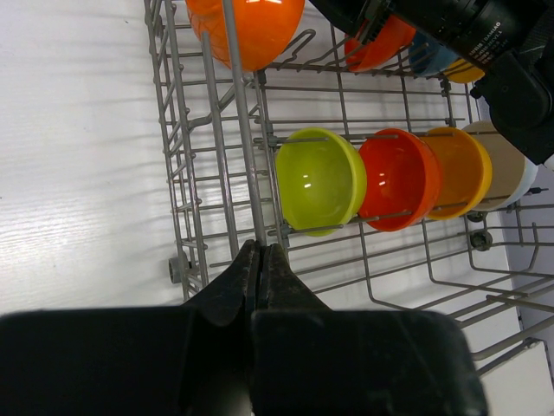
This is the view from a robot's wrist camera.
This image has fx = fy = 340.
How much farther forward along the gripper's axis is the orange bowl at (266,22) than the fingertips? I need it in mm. 212 mm
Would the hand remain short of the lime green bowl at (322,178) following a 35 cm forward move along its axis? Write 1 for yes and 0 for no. 0
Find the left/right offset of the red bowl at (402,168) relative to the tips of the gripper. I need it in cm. 13.6 cm right
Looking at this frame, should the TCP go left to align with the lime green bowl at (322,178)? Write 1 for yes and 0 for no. 0
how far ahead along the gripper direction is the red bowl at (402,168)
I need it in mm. 178 mm
